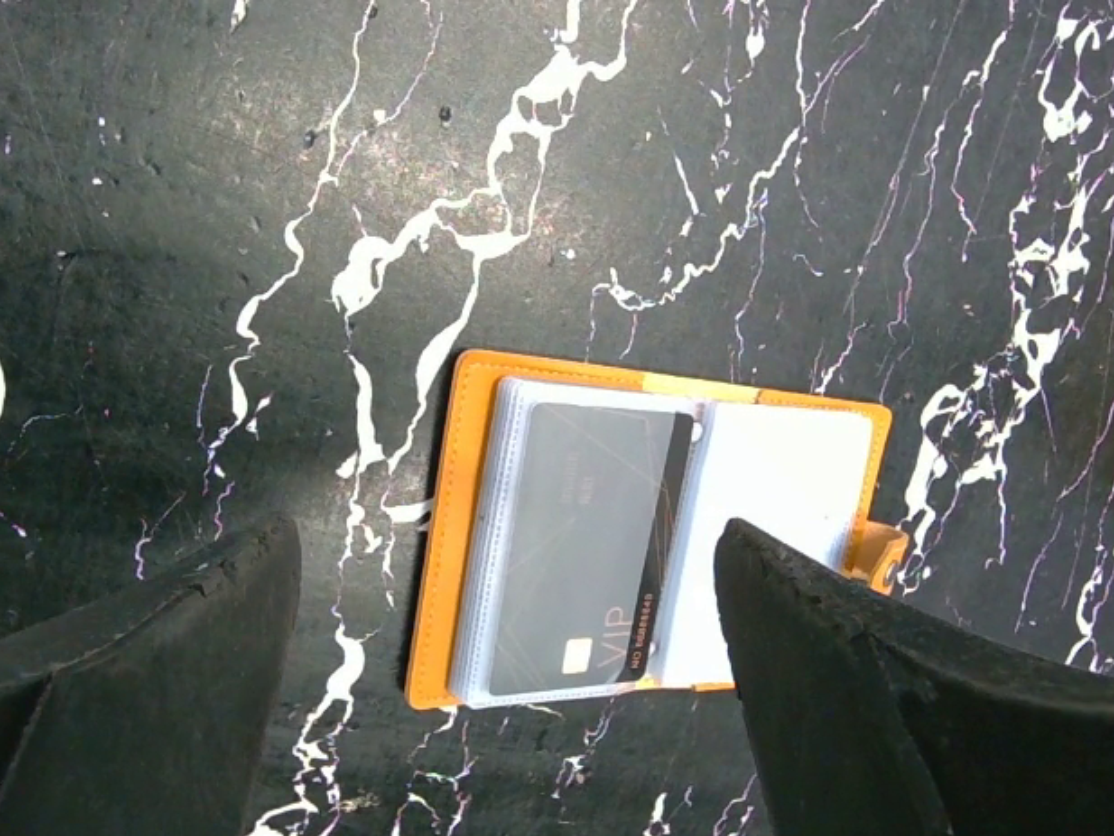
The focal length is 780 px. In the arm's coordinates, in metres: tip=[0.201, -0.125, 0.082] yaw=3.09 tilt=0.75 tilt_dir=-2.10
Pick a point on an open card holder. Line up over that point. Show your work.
Open card holder: at (448, 544)
Spot straight below the gripper: (407, 454)
Gap right in the image ≈ 0.009 m
Gap up in the image ≈ -0.026 m
Image right, in the arm's axes = (cos(yaw), sin(yaw)) = (cos(3.09), sin(3.09)) = (-0.999, 0.052)
Image up, in the arm's axes = (-sin(yaw), cos(yaw)) = (-0.052, -0.999)
Move = gap right × image right + gap up × image up = 0.009 × (-0.999, 0.052) + (-0.026) × (-0.052, -0.999) = (-0.008, 0.026) m
Goal = tip + move = (0.201, -0.125) + (-0.008, 0.026) = (0.193, -0.099) m
Distance to move = √((-0.008)² + 0.026²) = 0.027 m
Lined up already (within 0.02 m)? 0.027 ≥ 0.02, so no
